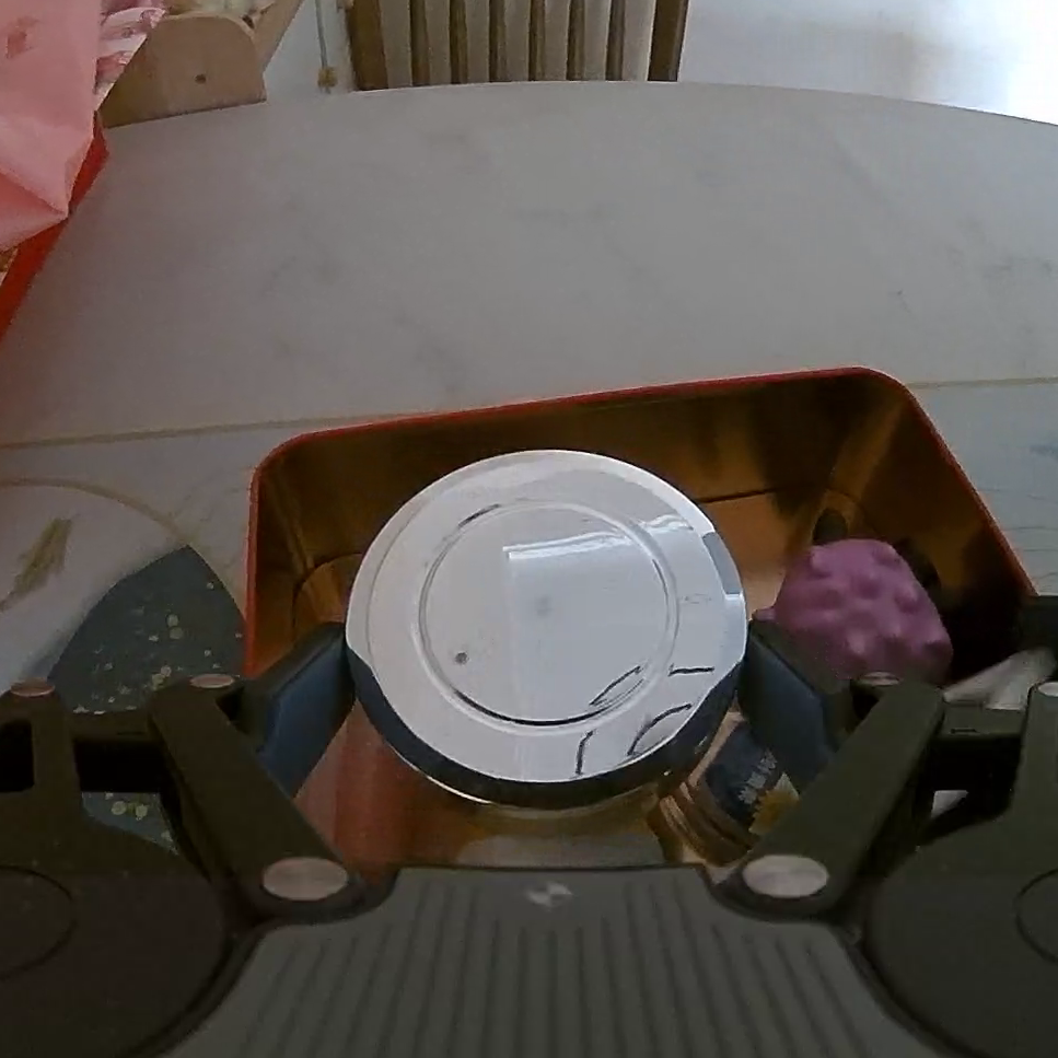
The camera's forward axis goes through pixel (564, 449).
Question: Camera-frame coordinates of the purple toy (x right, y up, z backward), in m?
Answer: (0.073, -0.038, -0.180)

